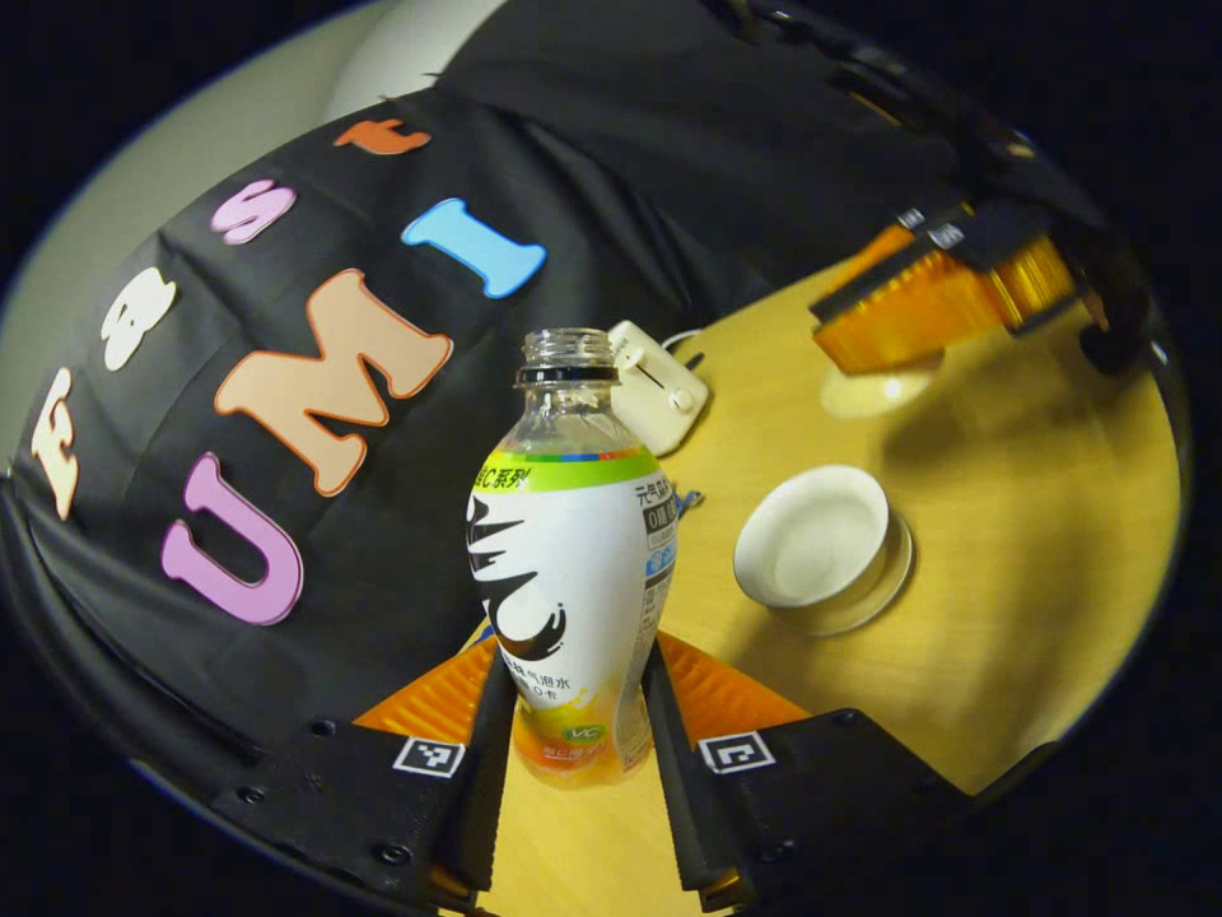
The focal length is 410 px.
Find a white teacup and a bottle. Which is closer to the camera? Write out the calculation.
White teacup: pixel (808, 555), depth ≈ 19.8 cm
Bottle: pixel (570, 511), depth ≈ 8.8 cm
Compare the depths: 8.8 < 19.8
Closer: bottle
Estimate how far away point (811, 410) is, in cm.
34.9
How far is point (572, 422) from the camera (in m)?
0.102
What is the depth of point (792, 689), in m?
0.164
